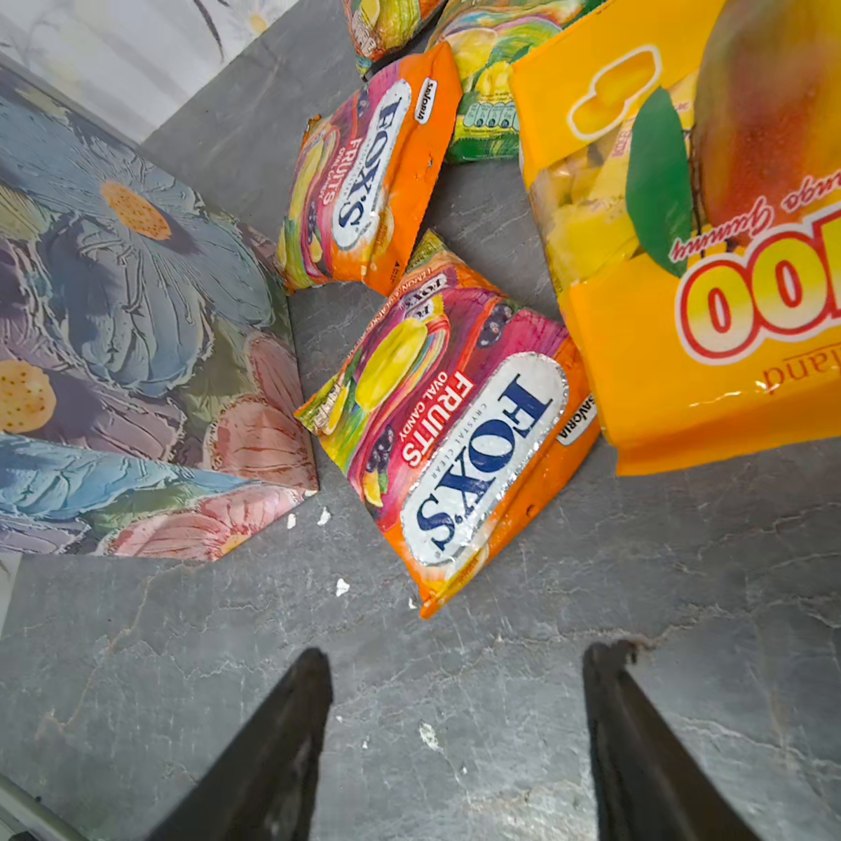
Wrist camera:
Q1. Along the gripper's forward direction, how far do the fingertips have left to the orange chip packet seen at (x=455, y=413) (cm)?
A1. 12.2cm

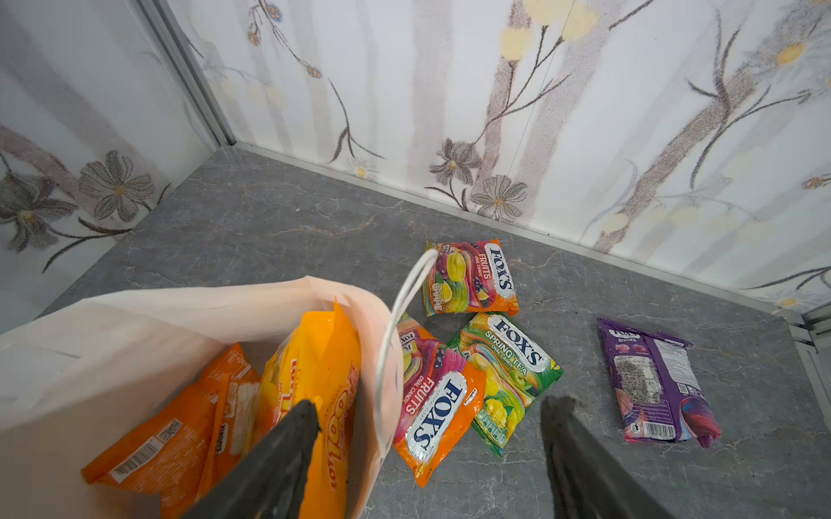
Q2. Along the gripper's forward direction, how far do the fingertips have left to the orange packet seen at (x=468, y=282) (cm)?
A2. 31.7cm

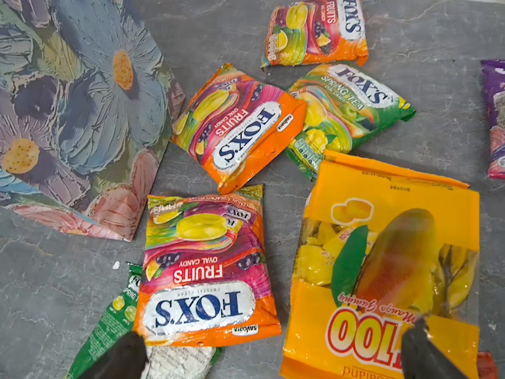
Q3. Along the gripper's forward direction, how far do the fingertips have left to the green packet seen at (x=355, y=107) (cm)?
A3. 27.1cm

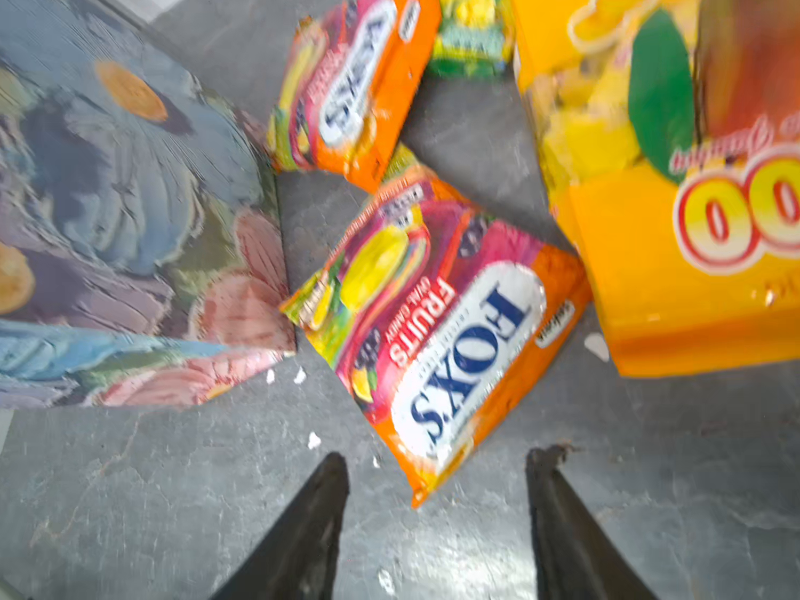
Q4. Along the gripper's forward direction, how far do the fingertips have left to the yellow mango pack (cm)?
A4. 6.7cm

